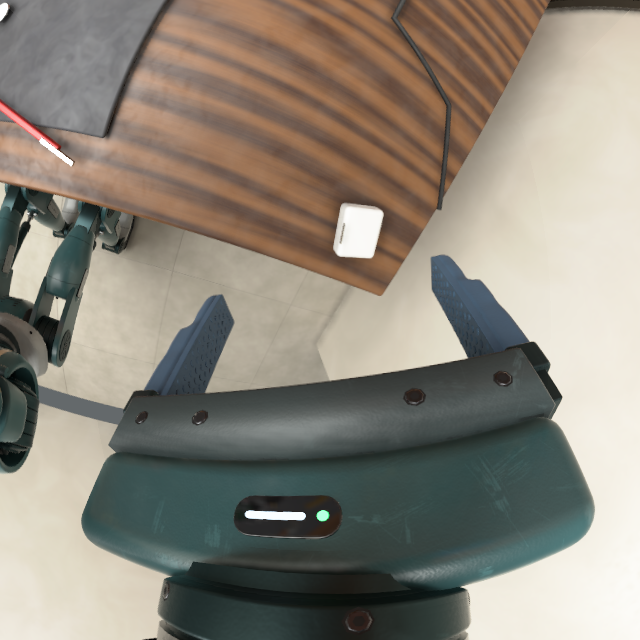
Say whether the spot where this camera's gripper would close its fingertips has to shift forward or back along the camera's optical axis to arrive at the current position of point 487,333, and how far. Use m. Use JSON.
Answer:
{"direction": "back", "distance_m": 0.067}

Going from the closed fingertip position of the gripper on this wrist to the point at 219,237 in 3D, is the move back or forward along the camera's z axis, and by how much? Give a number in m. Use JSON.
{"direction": "forward", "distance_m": 0.294}

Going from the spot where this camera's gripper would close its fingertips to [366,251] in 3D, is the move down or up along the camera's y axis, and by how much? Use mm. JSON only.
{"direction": "up", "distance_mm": 103}

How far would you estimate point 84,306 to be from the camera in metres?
1.137

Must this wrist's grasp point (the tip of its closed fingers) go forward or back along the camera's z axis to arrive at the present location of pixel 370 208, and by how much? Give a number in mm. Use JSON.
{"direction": "forward", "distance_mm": 302}

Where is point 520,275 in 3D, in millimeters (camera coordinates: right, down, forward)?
(574, -127, 699)

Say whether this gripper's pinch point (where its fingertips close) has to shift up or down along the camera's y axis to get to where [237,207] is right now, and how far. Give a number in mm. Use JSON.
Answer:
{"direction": "up", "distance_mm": 161}

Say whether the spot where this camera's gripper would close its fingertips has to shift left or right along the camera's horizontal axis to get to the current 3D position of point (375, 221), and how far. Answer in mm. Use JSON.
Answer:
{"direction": "right", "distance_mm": 89}

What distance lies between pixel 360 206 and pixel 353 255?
0.279 feet

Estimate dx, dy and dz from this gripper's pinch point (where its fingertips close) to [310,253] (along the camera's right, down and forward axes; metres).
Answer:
(-0.020, -0.101, 0.355)

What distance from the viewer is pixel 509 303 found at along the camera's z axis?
2.357ft

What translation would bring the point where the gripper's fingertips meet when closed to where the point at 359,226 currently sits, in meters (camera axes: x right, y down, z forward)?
(0.061, -0.137, 0.309)

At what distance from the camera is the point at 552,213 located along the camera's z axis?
2.028 ft

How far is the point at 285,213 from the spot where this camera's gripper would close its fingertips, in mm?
344

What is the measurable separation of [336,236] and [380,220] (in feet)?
0.261

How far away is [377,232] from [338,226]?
0.067m

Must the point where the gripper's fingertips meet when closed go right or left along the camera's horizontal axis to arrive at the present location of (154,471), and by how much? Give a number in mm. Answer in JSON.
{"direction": "left", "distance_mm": 40}

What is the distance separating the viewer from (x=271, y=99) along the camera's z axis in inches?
13.26

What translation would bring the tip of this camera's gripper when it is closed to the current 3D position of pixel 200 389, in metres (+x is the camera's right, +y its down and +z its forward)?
(-0.054, 0.045, -0.035)

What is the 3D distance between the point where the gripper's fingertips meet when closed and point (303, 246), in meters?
0.363
